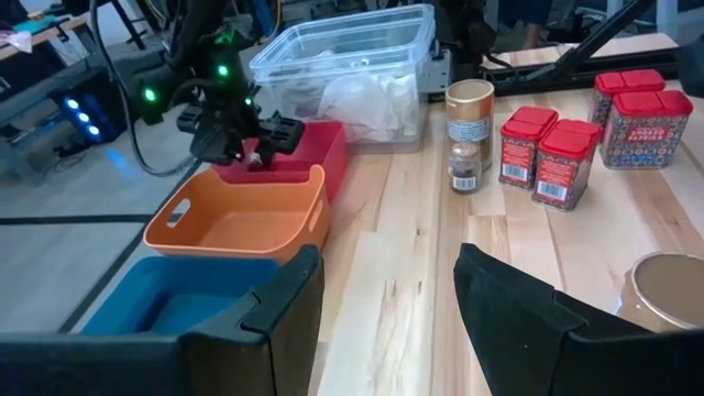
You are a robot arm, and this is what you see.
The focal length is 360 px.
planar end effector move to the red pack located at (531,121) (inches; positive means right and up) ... +7.8, +0.0
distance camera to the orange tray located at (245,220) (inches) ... 20.4
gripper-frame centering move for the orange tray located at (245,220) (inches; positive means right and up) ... -6.7, -5.8
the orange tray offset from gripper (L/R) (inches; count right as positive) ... -6.7
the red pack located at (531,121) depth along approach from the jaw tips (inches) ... 13.1
